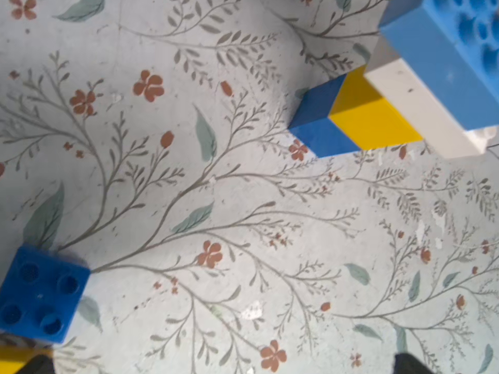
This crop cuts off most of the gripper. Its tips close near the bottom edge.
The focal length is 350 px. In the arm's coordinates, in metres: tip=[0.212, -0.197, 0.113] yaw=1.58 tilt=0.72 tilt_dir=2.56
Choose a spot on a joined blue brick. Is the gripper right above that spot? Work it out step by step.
Joined blue brick: pixel (312, 126)
Spot straight below the gripper: (138, 297)
Gap right in the picture ≈ 0.098 m
Gap up in the picture ≈ 0.090 m
Picture right, in the arm's axes = (cos(yaw), sin(yaw)) = (cos(1.58), sin(1.58)) = (-0.009, 1.000)
Picture up, in the arm's axes = (-sin(yaw), cos(yaw)) = (-1.000, -0.009)
Move = gap right × picture right + gap up × picture up = 0.098 × (-0.009, 1.000) + 0.090 × (-1.000, -0.009) = (-0.091, 0.097) m
Goal = tip + move = (0.212, -0.197) + (-0.091, 0.097) = (0.121, -0.100) m
Distance to move = √((-0.091)² + 0.097²) = 0.133 m
Lined up (within 0.02 m)? 0.133 ≥ 0.02, so no
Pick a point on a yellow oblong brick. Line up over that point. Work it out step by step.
Yellow oblong brick: pixel (363, 115)
Spot straight below the gripper: (138, 297)
Gap right in the picture ≈ 0.098 m
Gap up in the picture ≈ 0.087 m
Picture right, in the arm's axes = (cos(yaw), sin(yaw)) = (cos(1.58), sin(1.58)) = (-0.009, 1.000)
Picture up, in the arm's axes = (-sin(yaw), cos(yaw)) = (-1.000, -0.009)
Move = gap right × picture right + gap up × picture up = 0.098 × (-0.009, 1.000) + 0.087 × (-1.000, -0.009) = (-0.088, 0.097) m
Goal = tip + move = (0.212, -0.197) + (-0.088, 0.097) = (0.124, -0.100) m
Distance to move = √((-0.088)² + 0.097²) = 0.131 m
Lined up to begin with (within 0.02 m)? 0.131 ≥ 0.02, so no
